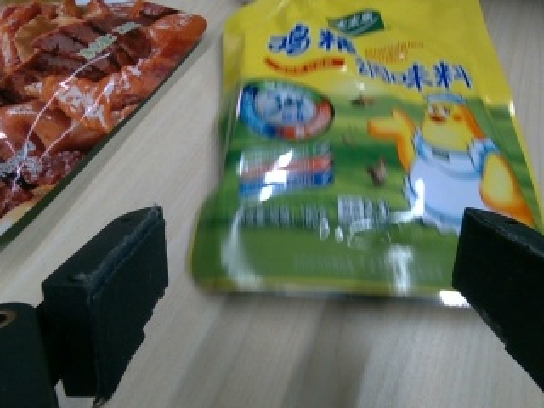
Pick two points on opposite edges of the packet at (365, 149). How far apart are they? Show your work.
Real size ≈ 13.7 cm
Opposite edges: (226, 149), (524, 149)
Size in pixels = 524 - 226 = 298 px
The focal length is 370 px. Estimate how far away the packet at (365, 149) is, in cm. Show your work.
Depth = focal length · real size / size in pixels = 370 · 13.7 / 298 = 17.0 cm
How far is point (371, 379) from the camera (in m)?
0.125
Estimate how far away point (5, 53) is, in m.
0.173
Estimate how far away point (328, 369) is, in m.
0.125
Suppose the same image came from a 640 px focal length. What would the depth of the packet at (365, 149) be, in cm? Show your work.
Depth = focal length · real size / size in pixels = 640 · 13.7 / 298 = 29.4 cm
